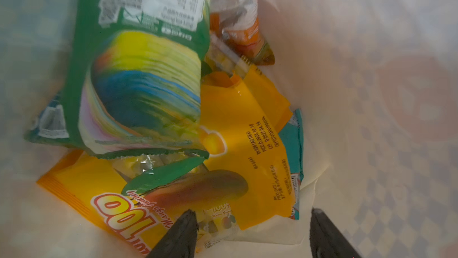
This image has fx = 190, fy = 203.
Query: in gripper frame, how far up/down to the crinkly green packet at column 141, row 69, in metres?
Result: Move 0.063 m up.
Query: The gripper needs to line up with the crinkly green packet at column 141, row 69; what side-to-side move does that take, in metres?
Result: My estimate is 0.058 m to the left.
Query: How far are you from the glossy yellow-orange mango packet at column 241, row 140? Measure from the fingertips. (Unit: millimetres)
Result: About 66 mm straight-line.
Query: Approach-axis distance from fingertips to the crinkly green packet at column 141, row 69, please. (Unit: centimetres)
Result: Roughly 3.7 cm ahead of the tips.
